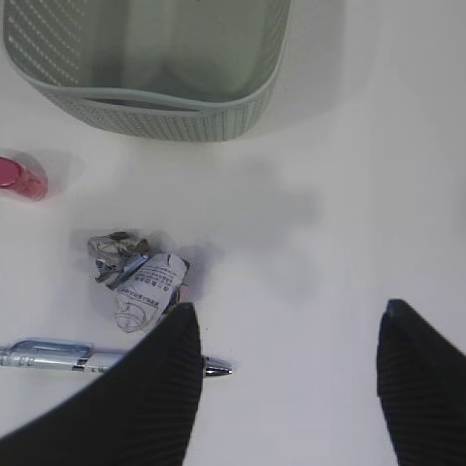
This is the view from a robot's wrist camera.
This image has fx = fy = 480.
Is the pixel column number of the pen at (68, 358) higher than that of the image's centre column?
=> no
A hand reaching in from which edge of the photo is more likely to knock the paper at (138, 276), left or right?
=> left
